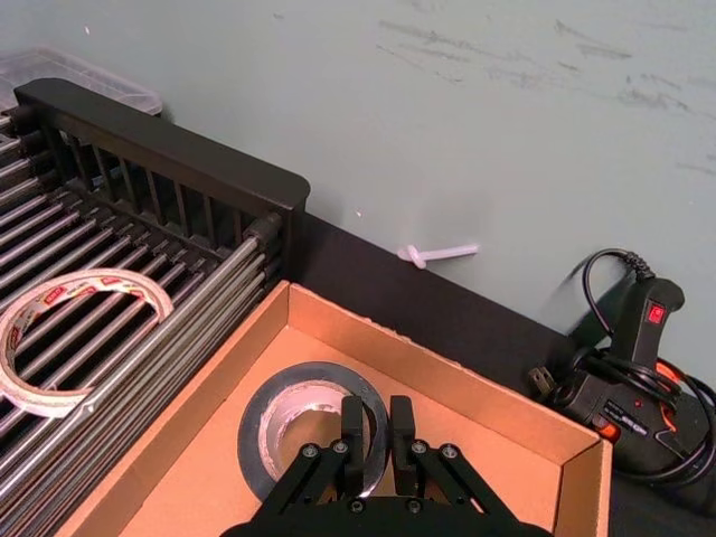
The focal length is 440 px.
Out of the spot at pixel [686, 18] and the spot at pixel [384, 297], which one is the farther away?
It's the spot at pixel [384, 297].
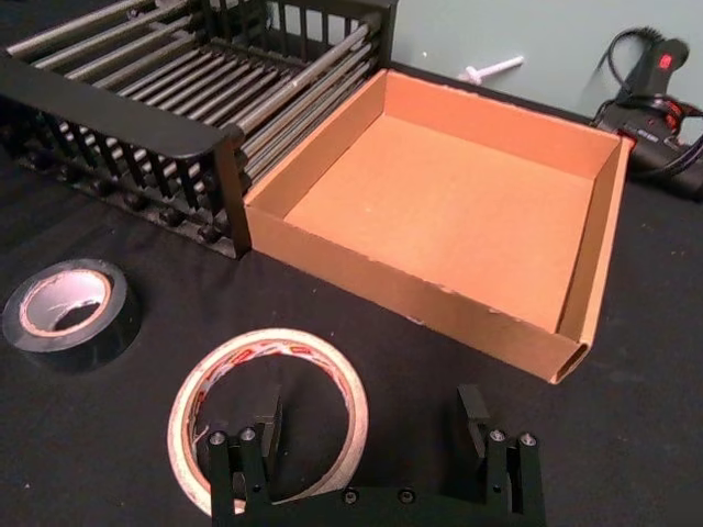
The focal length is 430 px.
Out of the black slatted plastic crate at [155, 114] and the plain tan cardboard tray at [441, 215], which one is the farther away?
It's the plain tan cardboard tray.
